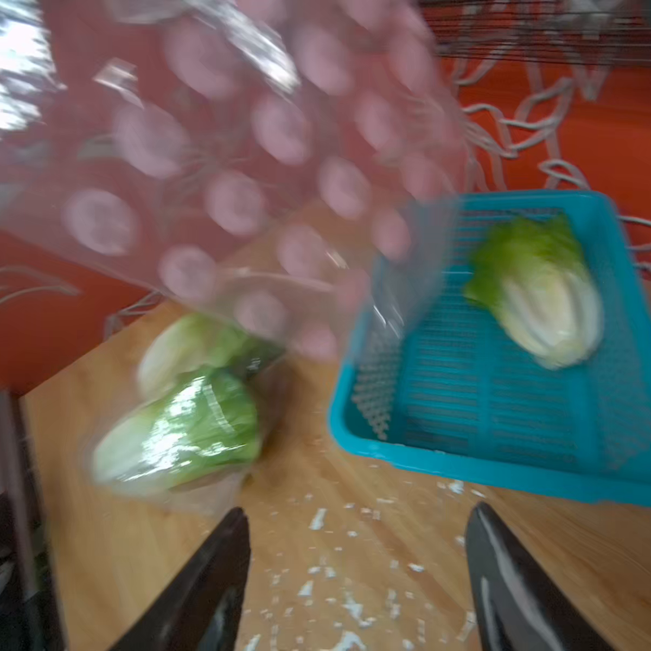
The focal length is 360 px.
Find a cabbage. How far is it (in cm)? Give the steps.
Location: (529, 283)
Endpoints: (503, 222), (559, 367)
Size in pixels = sqrt((559 - 503)^2 + (367 - 222)^2) = 155 px
Actual size: about 17.7 cm
Distance from the camera = focal length * actual size / size in pixels = 360 * 17.7 / 155 = 41.1 cm
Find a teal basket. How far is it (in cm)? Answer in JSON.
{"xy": [450, 405], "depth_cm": 41.4}
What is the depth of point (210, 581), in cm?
7.0
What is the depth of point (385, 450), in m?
0.286
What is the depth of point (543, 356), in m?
0.375
